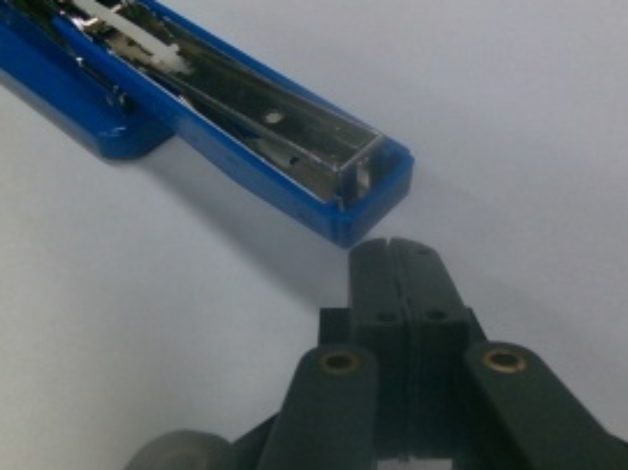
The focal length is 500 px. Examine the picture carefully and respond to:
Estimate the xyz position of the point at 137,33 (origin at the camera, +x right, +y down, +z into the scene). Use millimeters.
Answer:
(-48, -55, 143)

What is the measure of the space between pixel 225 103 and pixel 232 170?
0.016 m

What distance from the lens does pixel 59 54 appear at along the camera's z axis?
0.545ft

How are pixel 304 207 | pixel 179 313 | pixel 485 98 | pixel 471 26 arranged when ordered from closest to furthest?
pixel 304 207, pixel 179 313, pixel 485 98, pixel 471 26

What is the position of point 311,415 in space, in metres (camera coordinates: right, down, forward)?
(0.000, 0.022, 0.059)

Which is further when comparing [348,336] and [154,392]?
[154,392]

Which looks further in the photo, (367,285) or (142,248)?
(142,248)

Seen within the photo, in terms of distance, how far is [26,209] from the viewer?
151 millimetres

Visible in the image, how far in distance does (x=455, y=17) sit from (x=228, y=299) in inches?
5.41

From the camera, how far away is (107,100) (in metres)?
0.154

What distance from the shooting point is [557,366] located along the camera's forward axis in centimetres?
11.2

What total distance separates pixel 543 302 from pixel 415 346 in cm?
6.2

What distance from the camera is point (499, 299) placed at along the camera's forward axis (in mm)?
123

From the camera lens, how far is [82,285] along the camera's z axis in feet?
0.443

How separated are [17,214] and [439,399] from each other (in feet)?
0.434

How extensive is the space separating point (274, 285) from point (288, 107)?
45 millimetres

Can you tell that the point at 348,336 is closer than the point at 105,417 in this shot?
Yes

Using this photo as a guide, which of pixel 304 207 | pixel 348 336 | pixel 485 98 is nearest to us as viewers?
pixel 348 336

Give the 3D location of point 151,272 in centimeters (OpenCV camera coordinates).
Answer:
(-4.3, 1.0, 13.6)

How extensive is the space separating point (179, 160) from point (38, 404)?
7.7 cm

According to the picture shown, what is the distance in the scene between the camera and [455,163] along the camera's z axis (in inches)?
5.85

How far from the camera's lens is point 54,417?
0.116 m

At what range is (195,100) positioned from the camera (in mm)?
124
